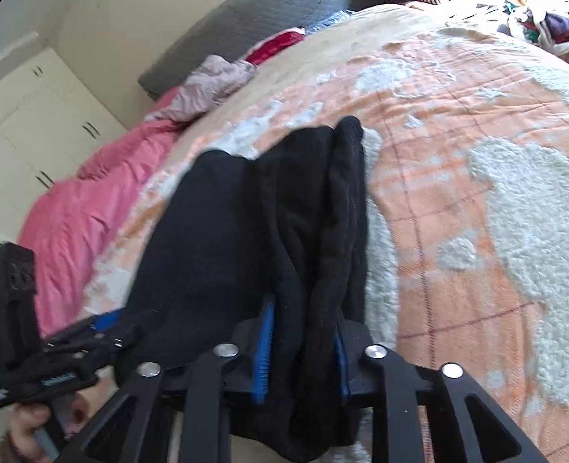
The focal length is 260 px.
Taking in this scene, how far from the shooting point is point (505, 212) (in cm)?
10.3

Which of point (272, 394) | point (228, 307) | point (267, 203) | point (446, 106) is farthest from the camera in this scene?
point (446, 106)

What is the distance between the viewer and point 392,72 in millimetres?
293

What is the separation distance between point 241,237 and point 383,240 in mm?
90

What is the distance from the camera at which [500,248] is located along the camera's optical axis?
0.10 m

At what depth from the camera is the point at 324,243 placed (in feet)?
0.40

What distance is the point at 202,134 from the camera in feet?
2.52

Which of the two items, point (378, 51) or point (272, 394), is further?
point (378, 51)

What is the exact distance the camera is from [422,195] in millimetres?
149

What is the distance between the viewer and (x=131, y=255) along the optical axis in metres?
0.43

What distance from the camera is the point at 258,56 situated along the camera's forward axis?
1.32m

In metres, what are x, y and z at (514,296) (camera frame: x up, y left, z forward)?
(-0.029, -0.104, 0.079)

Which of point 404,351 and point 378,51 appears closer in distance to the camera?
point 404,351

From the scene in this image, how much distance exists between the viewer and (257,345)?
0.267 feet

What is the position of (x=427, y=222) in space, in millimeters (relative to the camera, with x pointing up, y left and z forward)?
(6, -84, 135)

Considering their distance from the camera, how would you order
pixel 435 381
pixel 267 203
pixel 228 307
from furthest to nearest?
pixel 267 203
pixel 228 307
pixel 435 381

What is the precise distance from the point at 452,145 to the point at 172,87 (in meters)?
2.37

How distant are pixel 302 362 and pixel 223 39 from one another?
215.9cm

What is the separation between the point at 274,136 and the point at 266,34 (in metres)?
1.71

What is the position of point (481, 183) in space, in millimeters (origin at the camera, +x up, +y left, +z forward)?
(32, -123, 124)

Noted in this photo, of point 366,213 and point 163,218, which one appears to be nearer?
point 366,213

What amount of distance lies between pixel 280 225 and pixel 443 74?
28.1 centimetres

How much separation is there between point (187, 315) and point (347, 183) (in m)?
0.12
